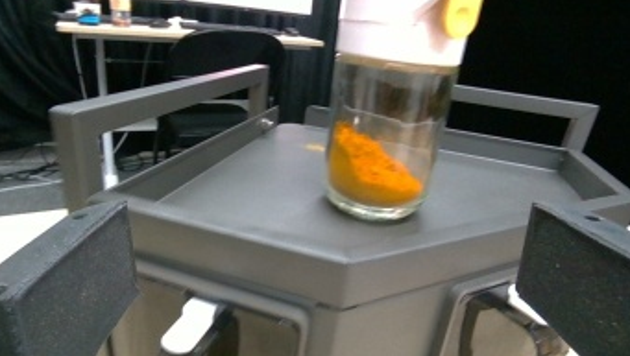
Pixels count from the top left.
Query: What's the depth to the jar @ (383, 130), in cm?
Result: 20 centimetres.
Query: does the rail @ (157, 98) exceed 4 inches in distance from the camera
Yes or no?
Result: Yes.
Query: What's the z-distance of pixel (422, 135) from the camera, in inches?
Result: 8 inches.
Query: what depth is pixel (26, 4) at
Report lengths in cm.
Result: 170 centimetres.
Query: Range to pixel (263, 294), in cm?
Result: 16 centimetres.
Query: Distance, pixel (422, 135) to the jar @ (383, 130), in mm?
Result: 20 millimetres.
